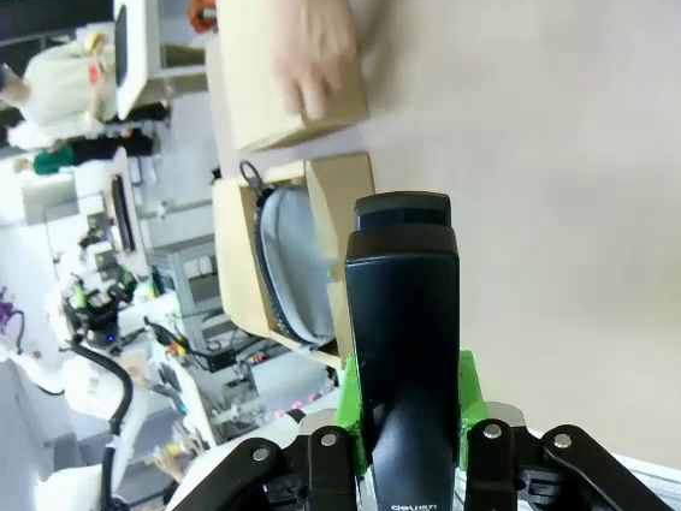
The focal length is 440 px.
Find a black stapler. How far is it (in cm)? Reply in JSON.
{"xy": [404, 326], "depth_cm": 10.7}
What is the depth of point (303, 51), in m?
0.382
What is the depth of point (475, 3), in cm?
33.3
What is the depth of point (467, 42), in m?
0.353
